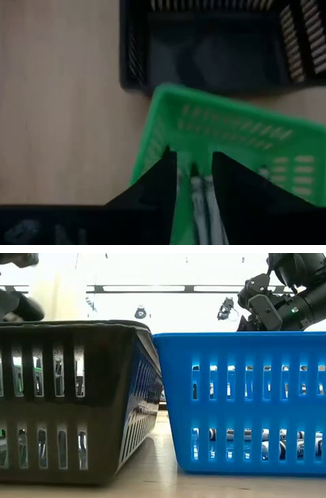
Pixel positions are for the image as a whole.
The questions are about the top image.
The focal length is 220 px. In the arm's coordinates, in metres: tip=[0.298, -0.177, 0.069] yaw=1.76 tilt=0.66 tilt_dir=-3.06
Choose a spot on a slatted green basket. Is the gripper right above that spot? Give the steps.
Slatted green basket: at (297, 153)
Spot straight below the gripper: (182, 174)
Error right in the image ≈ 0.078 m
Error up in the image ≈ 0.013 m
Image right, in the arm's axes = (cos(yaw), sin(yaw)) = (cos(1.76), sin(1.76)) = (-0.188, 0.982)
Image up, in the arm's axes = (-sin(yaw), cos(yaw)) = (-0.982, -0.188)
Move = error right * image right + error up * image up = 0.078 * (-0.188, 0.982) + 0.013 * (-0.982, -0.188) = (-0.027, 0.074) m
New position = tip + move = (0.298, -0.177) + (-0.027, 0.074) = (0.271, -0.103) m
Length of the move = sqrt((-0.027)^2 + 0.074^2) = 0.079 m
Lined up (within 0.02 m)? 0.079 >= 0.02, so no
